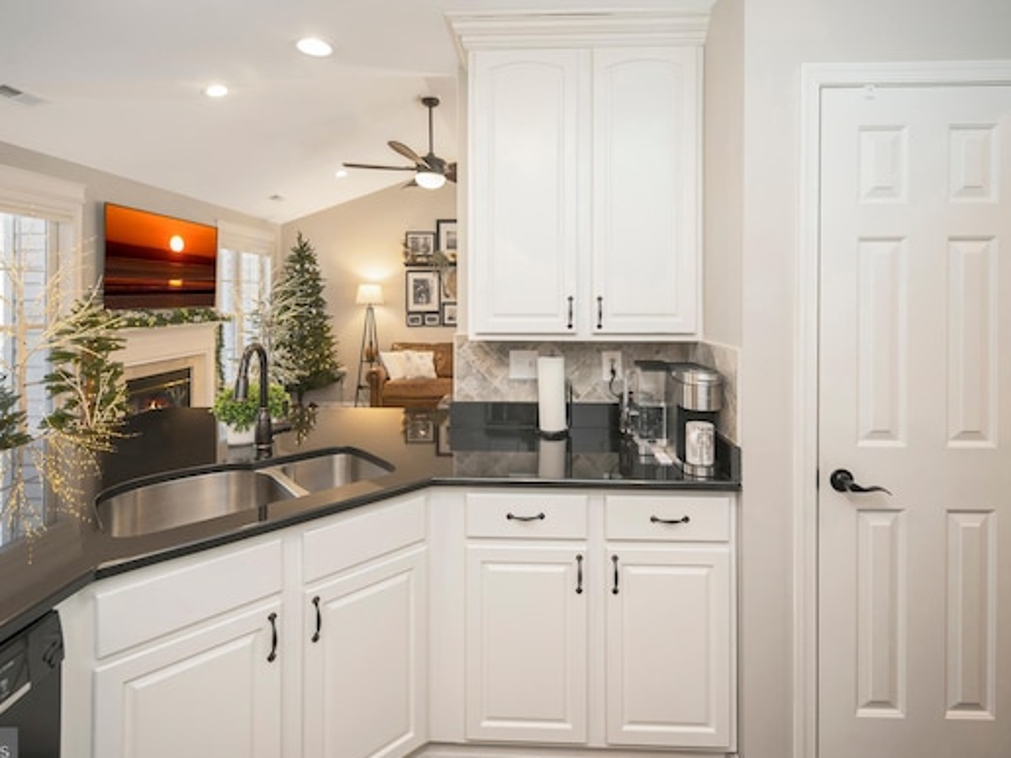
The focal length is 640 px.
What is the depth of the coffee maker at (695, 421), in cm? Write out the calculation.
Opposite edges: (696, 364), (696, 479)
Physical span ≈ 37.6 cm
Apparent span = 479 - 364 = 115 px
Depth = focal length × physical span / apparent span = 640 × 37.6 / 115 = 209.3 cm
